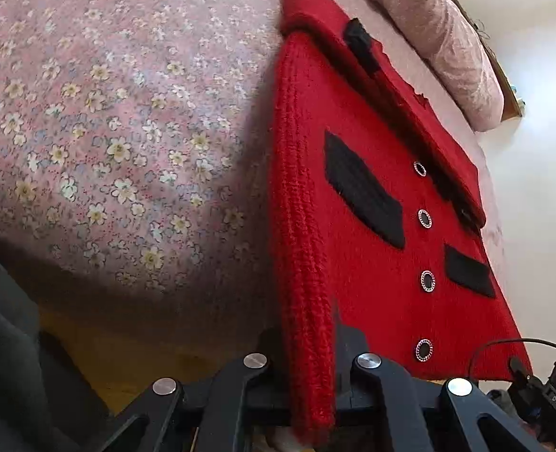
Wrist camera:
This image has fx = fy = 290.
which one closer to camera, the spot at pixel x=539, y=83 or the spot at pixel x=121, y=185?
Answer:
the spot at pixel x=121, y=185
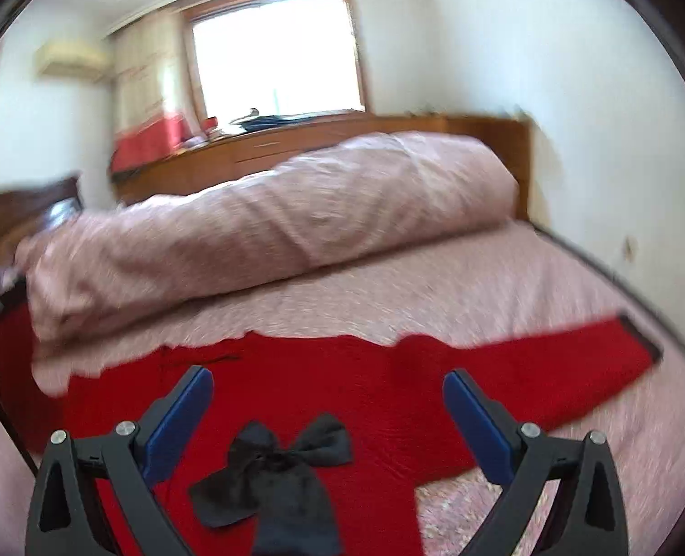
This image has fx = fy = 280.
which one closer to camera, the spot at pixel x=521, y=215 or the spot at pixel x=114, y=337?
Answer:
the spot at pixel x=114, y=337
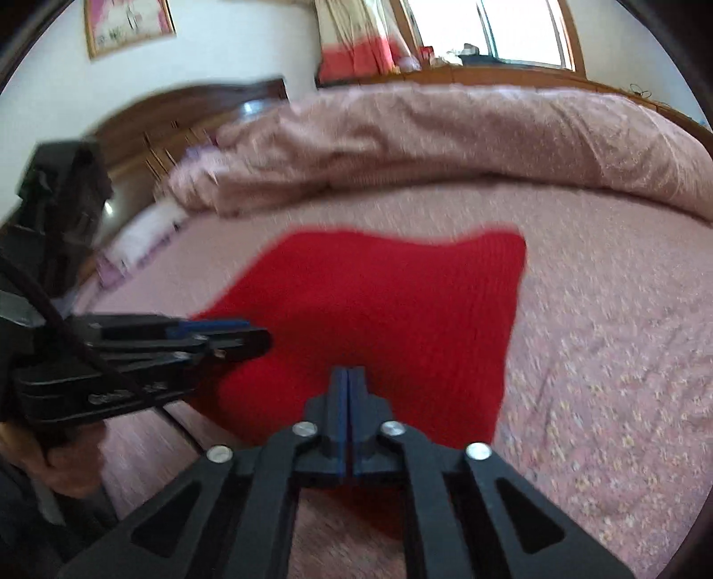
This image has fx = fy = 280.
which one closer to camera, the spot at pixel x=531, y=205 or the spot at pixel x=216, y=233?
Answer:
the spot at pixel x=531, y=205
